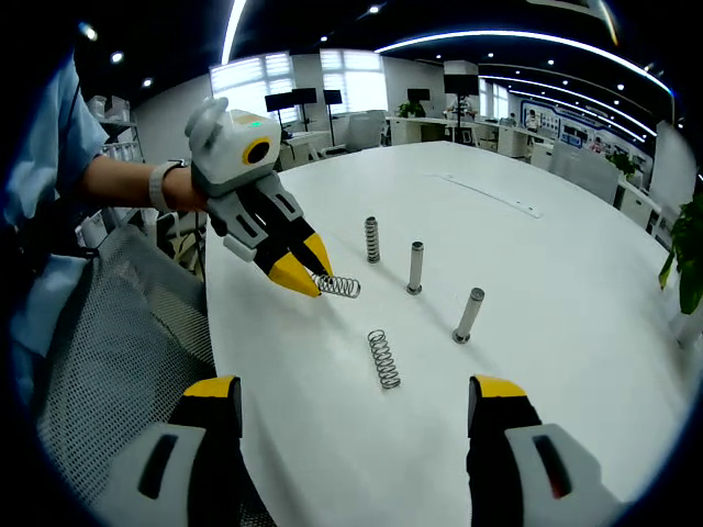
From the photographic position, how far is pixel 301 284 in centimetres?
19.9

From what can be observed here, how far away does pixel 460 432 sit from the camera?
132mm

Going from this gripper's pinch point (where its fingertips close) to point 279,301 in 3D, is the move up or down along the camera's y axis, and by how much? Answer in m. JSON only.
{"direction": "up", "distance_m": 0.027}

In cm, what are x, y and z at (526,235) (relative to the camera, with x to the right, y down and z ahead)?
(29.5, -6.3, 31.9)

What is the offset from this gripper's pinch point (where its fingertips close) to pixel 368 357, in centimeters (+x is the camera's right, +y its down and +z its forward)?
(0.7, 1.5, 7.1)

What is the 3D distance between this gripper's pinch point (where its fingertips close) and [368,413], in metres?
0.058

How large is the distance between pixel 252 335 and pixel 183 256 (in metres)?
2.396

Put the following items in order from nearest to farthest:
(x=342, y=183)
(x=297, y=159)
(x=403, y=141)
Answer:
(x=342, y=183)
(x=297, y=159)
(x=403, y=141)

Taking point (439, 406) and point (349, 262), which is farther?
point (349, 262)

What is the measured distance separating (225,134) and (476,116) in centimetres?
531.5

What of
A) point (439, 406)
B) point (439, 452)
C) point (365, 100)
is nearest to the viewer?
point (439, 452)

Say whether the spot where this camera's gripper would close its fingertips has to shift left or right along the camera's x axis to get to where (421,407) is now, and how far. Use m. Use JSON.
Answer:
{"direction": "right", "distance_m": 0.047}

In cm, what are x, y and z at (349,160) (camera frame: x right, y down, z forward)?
(-2.3, -39.9, 76.7)

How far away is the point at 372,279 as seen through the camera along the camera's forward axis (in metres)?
0.276

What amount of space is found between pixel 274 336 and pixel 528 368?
0.255 metres

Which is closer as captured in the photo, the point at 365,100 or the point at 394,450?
the point at 394,450

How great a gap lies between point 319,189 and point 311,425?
1.703 ft

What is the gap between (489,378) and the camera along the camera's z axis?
96 mm

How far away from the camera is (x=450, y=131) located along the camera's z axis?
10.686ft

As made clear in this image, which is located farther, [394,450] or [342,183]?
[342,183]

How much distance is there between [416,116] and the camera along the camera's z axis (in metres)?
3.342

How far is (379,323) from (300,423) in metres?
0.121

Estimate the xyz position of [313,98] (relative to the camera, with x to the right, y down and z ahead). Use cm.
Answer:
(-83.0, -338.6, 353.9)

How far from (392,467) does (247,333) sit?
194 mm

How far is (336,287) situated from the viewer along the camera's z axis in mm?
204

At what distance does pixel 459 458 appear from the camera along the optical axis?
0.115 metres

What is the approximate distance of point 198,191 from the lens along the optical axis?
0.172 metres
